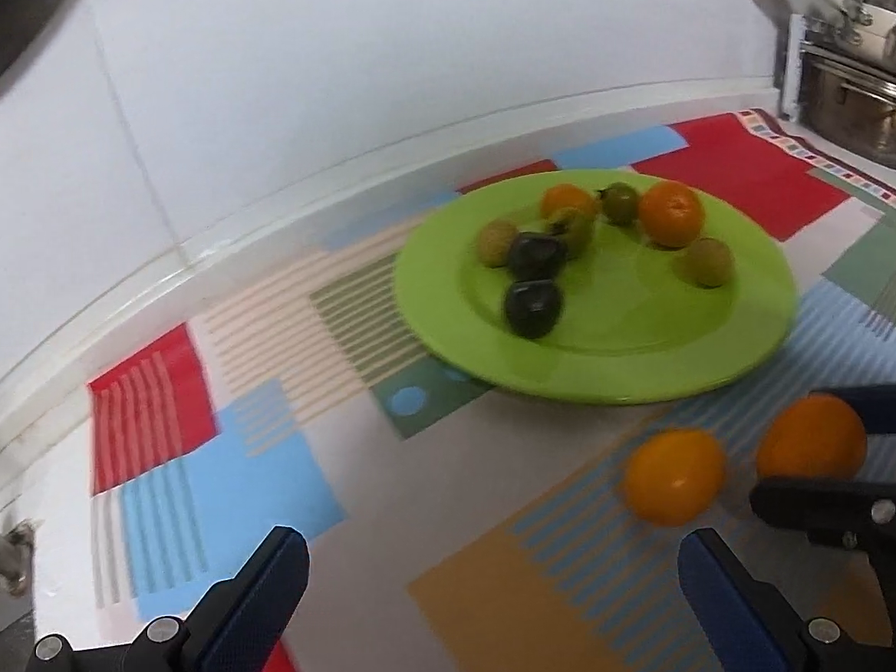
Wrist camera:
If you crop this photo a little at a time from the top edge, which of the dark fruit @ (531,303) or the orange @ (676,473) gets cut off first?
the dark fruit

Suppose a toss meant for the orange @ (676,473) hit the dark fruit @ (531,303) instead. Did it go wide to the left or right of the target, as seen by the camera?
left

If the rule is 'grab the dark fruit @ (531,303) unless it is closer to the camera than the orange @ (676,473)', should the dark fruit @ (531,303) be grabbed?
yes

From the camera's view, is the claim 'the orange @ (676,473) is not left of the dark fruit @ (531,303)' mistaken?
no

